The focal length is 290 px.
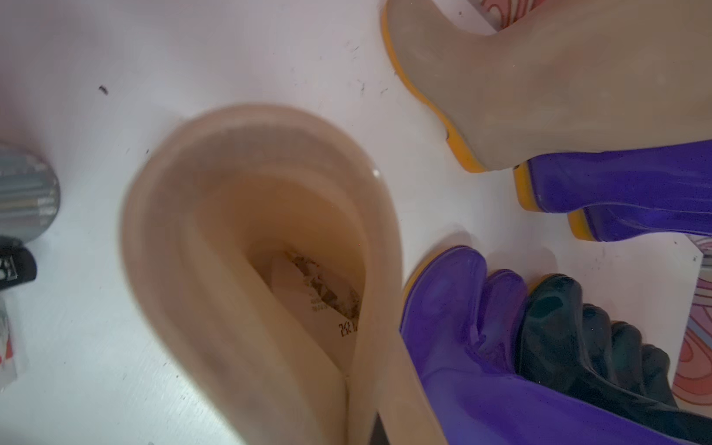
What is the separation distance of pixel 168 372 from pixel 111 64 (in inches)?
10.96

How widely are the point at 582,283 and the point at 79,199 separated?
27.33 inches

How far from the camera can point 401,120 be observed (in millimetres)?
385

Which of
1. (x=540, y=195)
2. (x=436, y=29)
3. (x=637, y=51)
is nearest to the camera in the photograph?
(x=637, y=51)

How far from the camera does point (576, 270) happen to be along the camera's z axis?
50.2 centimetres

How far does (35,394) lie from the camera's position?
237 millimetres

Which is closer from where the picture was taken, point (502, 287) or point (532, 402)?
point (532, 402)

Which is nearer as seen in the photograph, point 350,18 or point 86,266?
point 86,266

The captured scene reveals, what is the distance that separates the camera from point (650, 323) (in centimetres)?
57.6

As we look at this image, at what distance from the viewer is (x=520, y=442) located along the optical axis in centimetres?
19.4

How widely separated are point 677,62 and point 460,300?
0.25m

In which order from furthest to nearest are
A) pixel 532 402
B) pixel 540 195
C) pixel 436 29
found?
pixel 540 195, pixel 436 29, pixel 532 402

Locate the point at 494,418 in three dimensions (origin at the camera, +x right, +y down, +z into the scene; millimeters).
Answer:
(103, 137, 217)

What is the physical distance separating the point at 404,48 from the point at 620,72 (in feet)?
0.69

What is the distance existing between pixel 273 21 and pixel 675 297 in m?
0.87

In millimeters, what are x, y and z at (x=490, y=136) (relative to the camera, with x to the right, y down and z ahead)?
(156, -93, 349)

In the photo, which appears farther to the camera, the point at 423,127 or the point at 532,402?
the point at 423,127

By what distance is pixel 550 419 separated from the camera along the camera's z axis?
0.625 ft

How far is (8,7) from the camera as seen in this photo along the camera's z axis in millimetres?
245

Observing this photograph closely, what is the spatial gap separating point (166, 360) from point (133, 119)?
0.718 feet

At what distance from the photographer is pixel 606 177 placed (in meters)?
0.34

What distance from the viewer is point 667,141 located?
0.802 ft

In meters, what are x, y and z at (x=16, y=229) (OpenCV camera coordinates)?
(-0.259, 0.005, 0.214)
